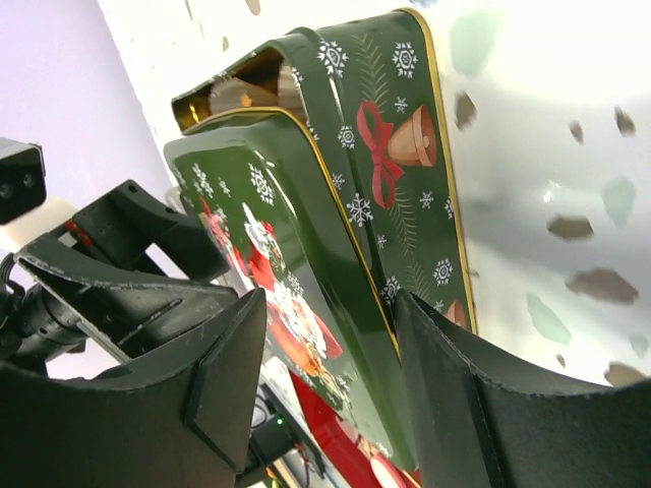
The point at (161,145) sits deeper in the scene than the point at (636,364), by 50 centimetres.
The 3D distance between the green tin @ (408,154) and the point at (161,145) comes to 59 centimetres.
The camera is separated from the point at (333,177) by 12 centimetres.
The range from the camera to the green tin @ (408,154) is 14 centimetres.
